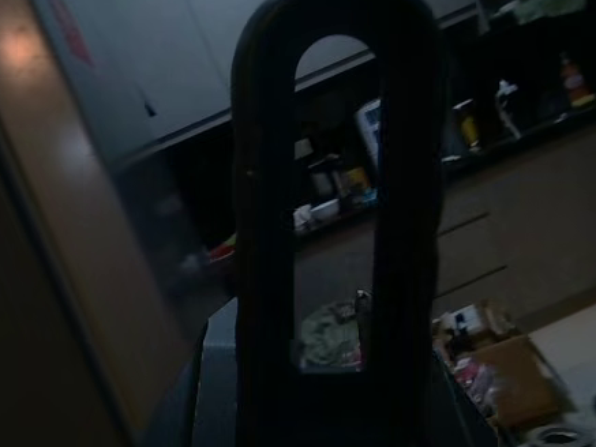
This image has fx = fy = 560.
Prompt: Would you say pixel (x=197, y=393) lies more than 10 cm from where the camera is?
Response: no

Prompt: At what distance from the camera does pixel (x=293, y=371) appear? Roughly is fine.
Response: 7 cm

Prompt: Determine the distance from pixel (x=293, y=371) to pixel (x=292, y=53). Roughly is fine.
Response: 4 cm

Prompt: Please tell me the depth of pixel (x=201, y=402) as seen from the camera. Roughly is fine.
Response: 7 cm

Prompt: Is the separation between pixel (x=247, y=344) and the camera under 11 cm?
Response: yes

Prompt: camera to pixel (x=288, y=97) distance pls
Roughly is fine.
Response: 6 cm

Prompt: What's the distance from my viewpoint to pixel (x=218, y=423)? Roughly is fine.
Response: 7 cm

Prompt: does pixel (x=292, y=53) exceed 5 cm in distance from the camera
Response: yes

